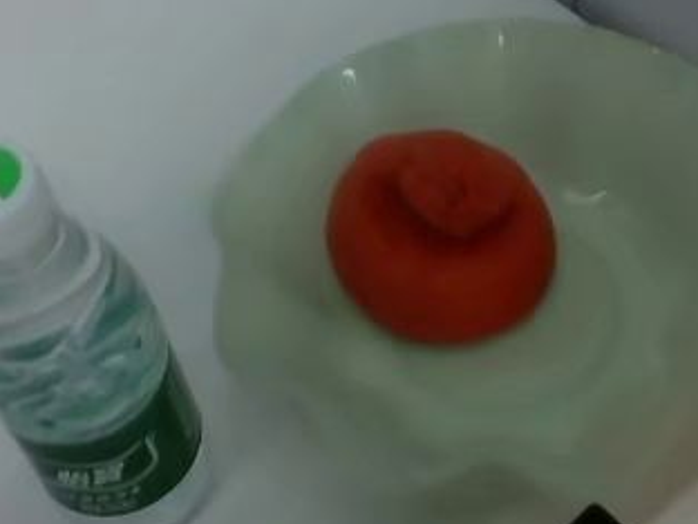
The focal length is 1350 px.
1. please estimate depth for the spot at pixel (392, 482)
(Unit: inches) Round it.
20 in from the camera.
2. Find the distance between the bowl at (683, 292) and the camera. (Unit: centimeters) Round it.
Its depth is about 53 cm.
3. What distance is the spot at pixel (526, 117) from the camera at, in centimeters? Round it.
Depth: 56 cm.
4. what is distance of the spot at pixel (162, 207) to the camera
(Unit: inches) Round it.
Around 24 in.
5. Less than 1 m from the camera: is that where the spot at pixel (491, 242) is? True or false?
True
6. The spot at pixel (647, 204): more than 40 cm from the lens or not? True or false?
True
